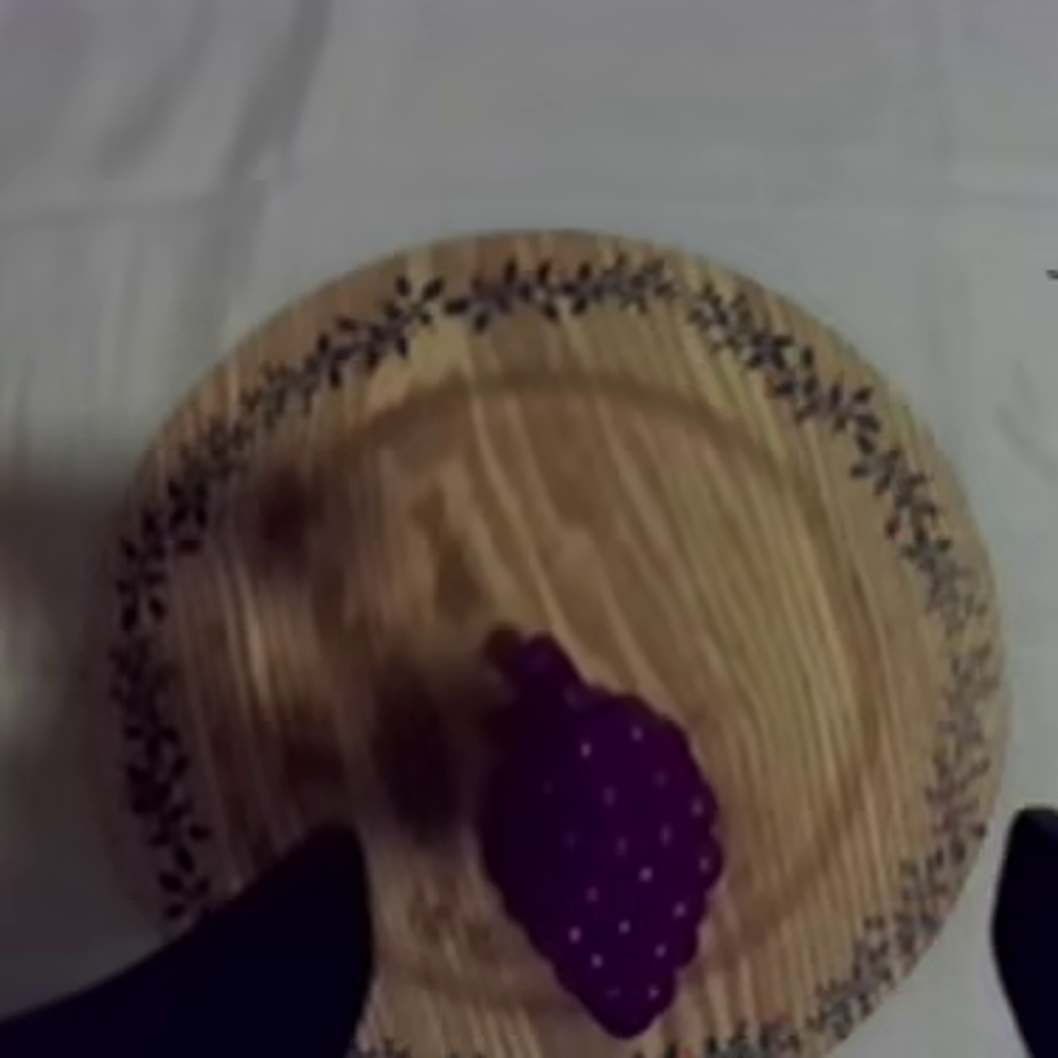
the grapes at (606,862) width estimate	9.0 centimetres
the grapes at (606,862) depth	36.1 centimetres
